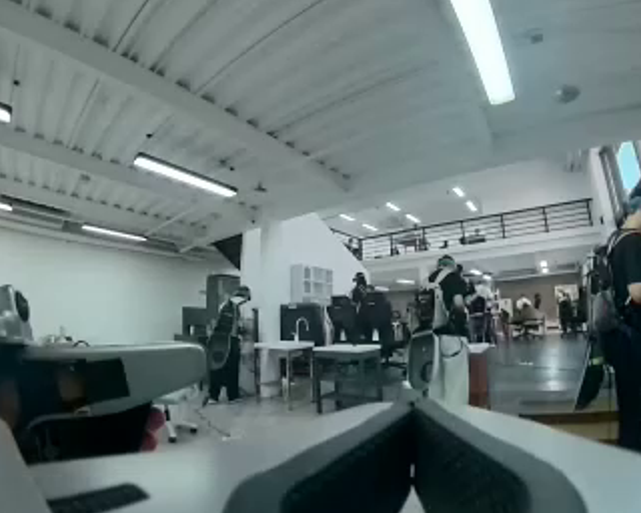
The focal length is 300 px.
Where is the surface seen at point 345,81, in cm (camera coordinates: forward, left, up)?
(208.1, -12.8, 129.6)

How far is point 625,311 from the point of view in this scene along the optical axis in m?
0.871

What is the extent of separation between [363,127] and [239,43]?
4.256 ft

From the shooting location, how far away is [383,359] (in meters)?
3.710

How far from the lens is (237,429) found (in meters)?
2.834

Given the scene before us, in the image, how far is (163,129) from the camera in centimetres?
275.6

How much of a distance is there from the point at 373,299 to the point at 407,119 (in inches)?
89.87

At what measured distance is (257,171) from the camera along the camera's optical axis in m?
3.589

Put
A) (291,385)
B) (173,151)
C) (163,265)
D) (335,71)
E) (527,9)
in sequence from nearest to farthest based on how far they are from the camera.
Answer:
(527,9) < (335,71) < (173,151) < (291,385) < (163,265)

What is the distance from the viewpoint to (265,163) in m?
3.412

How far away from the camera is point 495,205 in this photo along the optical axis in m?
4.760

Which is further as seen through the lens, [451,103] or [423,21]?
[451,103]

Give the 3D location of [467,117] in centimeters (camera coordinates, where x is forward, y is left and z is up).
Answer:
(230.3, -123.9, 125.8)

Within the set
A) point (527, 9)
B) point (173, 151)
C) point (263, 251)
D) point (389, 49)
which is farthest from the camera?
point (263, 251)

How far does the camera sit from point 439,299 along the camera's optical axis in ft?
7.028

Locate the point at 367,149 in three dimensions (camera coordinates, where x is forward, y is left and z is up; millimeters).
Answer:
(3040, -454, 1119)

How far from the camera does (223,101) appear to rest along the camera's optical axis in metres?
2.382

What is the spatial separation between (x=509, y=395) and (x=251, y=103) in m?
3.452

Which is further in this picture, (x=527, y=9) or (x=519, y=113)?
(x=519, y=113)

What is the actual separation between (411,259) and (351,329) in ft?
6.154

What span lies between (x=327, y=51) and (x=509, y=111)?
5.355 feet

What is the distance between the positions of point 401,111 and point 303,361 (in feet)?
10.824

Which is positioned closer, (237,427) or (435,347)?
(435,347)
